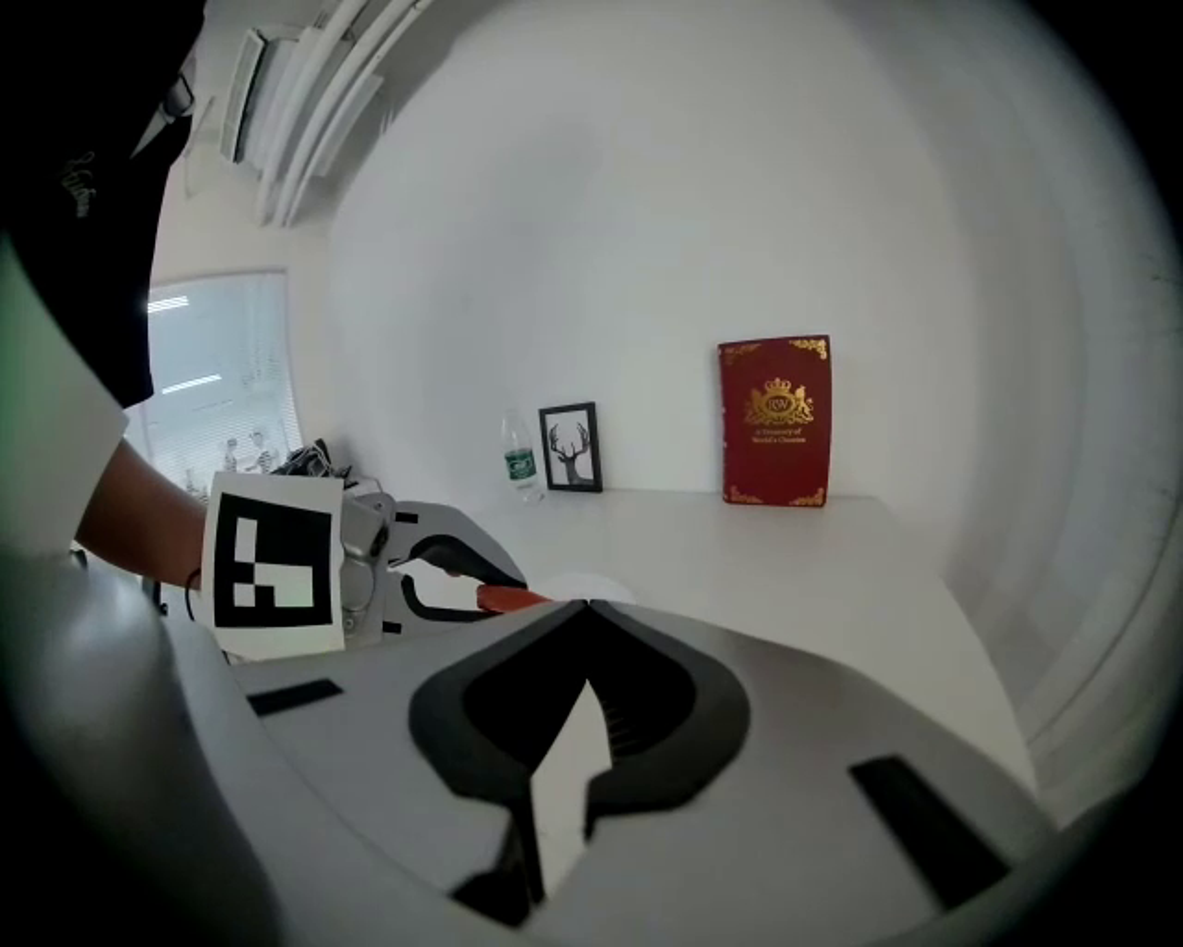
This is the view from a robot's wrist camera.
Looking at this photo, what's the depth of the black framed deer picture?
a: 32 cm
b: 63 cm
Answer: b
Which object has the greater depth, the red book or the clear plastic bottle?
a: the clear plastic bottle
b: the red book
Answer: a
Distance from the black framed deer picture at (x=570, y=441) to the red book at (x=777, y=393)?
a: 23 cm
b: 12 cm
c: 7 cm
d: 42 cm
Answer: d
